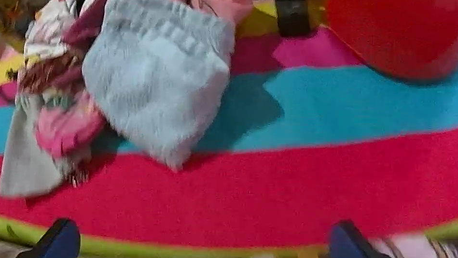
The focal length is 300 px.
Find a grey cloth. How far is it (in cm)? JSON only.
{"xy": [155, 70], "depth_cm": 18.1}
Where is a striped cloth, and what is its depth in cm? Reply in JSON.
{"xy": [313, 140], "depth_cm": 18.5}
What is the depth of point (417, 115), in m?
0.169
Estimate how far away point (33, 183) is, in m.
0.220
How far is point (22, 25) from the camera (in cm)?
31.1
